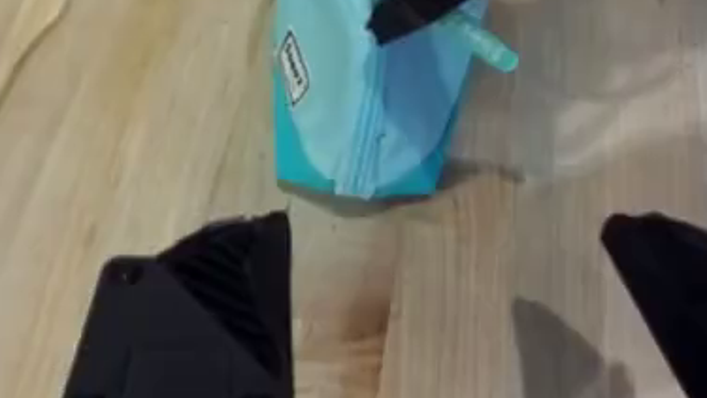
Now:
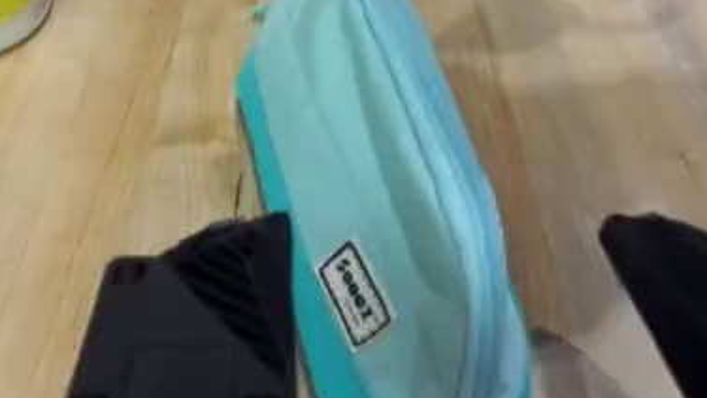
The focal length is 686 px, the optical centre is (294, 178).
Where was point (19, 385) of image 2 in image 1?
[101, 103]
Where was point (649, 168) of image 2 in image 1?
[626, 1]
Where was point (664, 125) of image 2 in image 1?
out of view
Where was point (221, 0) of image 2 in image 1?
out of view
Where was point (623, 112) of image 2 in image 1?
out of view
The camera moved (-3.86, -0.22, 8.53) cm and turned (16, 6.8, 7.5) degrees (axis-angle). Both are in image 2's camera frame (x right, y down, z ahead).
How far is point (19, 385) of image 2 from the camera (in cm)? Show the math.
Same point in image 1: (101, 103)
Lens distortion: small
Without the rotation = (101, 103) rotated by (-16, -6.8, -7.5) degrees = (10, 330)
Parallax in y = 330 - 385 = -55 px
Pixels from centre = 330 - 178 = 152 px
Depth = (focal length * move down - pixels from centre * move ahead) / parallax = (686 * (-0.22) - 152 * 8.53) / (-55) = (-150.92 - 1296.56) / (-55) = -1447.48 / (-55) = 26.3 cm
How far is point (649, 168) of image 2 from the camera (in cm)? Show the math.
Same point in image 1: (626, 1)
Lens distortion: small
Without the rotation = (626, 1) rotated by (-16, -6.8, -7.5) degrees = (509, 167)
Parallax in x = 509 - 649 = -140 px
Pixels from centre = 509 - 294 = 215 px
Depth = (focal length * move right - pixels from centre * move ahead) / parallax = (686 * (-3.86) - 215 * 8.53) / (-140) = (-2647.96 - 1833.95) / (-140) = -4481.91 / (-140) = 32.0 cm
